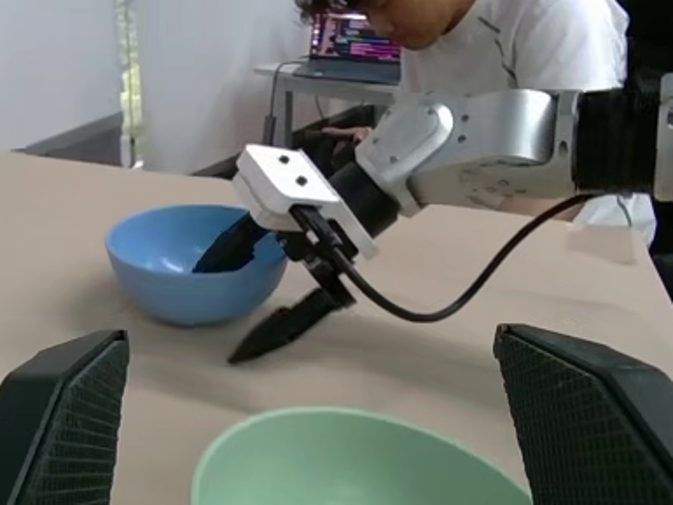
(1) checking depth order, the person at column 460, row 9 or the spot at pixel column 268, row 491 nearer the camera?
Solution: Looks like the spot at pixel column 268, row 491.
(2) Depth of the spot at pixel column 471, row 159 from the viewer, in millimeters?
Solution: About 388 millimeters from the camera.
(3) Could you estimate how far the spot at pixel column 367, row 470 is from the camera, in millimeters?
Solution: The camera is 287 millimeters from the spot at pixel column 367, row 470.
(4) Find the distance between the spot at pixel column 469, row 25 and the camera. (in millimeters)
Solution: The camera is 1019 millimeters from the spot at pixel column 469, row 25.
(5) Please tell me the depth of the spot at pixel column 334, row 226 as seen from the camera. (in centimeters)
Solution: The camera is 39.0 centimeters from the spot at pixel column 334, row 226.
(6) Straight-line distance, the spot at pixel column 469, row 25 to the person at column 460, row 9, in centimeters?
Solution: Best guess: 2.5 centimeters.
